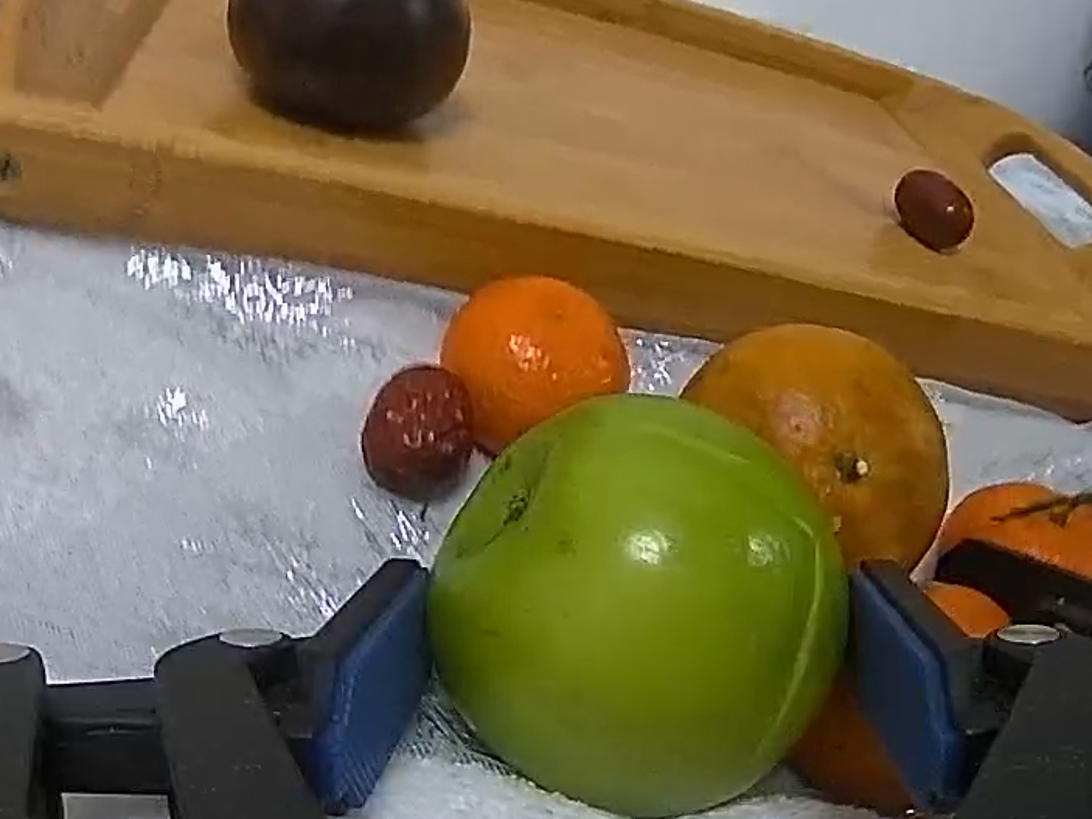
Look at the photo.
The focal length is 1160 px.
If the robot picked up the dark purple fruit at x=345, y=25, would it need to carry it left or right to reach the wooden tray at x=699, y=165?
Right.
For grasp planning: is the width of the green apple at x=639, y=600 less than 5 inches? Write 1 for yes and 0 for no.
1
Relative to the dark purple fruit at x=345, y=25, which way is the green apple at x=639, y=600 in the photo: right or left?
Right.
in the photo, does the dark purple fruit at x=345, y=25 have to go down or up to get to the green apple at x=639, y=600?
Down.
